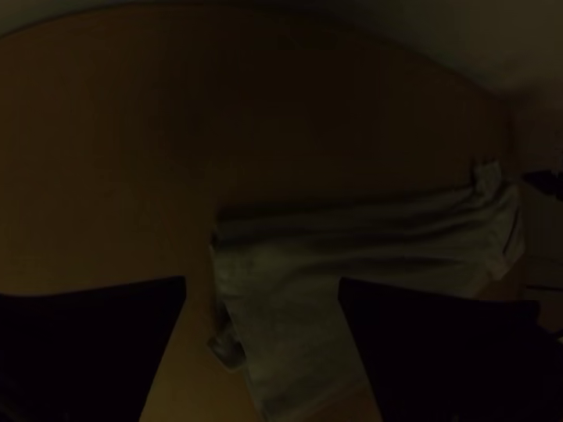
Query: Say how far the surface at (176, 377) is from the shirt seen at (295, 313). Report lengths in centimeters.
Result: Best guess: 11.4 cm.
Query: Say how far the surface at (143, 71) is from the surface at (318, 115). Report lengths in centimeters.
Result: Best guess: 16.2 cm.
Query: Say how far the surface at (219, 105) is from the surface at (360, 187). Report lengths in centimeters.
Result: Best guess: 15.2 cm.
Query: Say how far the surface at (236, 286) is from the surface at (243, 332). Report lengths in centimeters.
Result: Best guess: 3.8 cm.
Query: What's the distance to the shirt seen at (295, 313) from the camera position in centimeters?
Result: 21.2 cm.
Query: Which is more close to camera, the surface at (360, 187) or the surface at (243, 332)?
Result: That's the surface at (243, 332).
